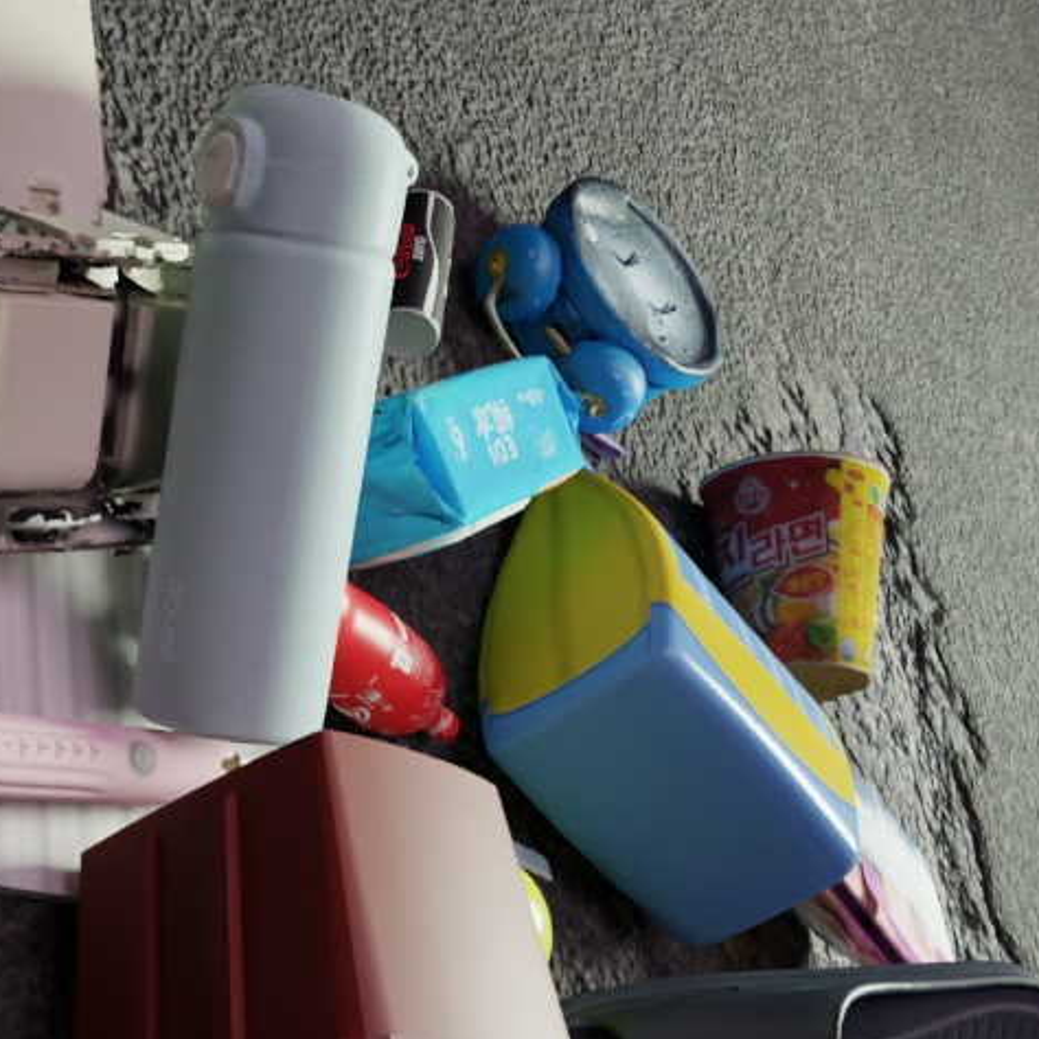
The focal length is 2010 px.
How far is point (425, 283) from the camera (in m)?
0.89
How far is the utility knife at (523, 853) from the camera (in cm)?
79.5
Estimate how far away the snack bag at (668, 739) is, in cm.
90.4
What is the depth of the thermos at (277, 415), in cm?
65.7
